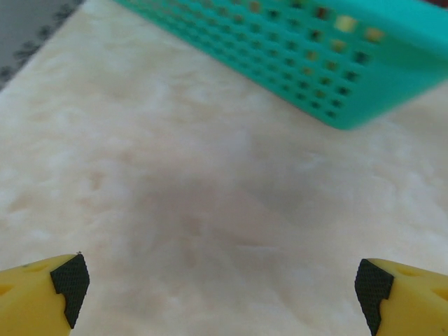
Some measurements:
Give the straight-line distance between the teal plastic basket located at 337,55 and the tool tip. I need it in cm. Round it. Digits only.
10

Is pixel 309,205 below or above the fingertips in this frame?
above

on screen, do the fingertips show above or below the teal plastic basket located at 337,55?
below

